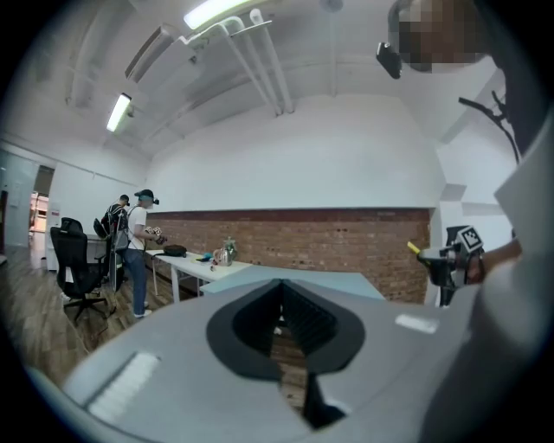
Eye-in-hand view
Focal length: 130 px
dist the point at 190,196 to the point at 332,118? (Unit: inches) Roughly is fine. 90 in
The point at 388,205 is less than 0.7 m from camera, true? No
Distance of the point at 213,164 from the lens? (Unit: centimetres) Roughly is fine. 176 cm
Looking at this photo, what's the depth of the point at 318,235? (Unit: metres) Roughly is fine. 1.35 m
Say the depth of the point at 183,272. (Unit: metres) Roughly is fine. 1.46 m
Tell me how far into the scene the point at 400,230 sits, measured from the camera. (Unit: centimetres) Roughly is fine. 110 cm
